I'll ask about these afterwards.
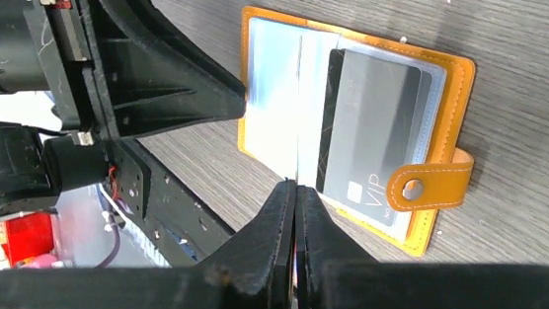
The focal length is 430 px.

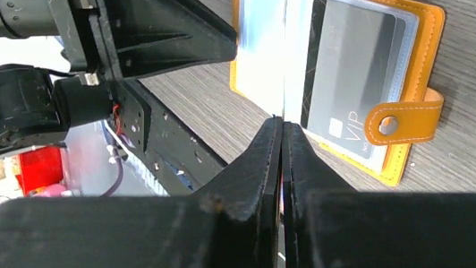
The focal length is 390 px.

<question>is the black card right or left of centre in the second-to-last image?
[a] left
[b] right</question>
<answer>b</answer>
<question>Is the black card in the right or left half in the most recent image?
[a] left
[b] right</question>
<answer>b</answer>
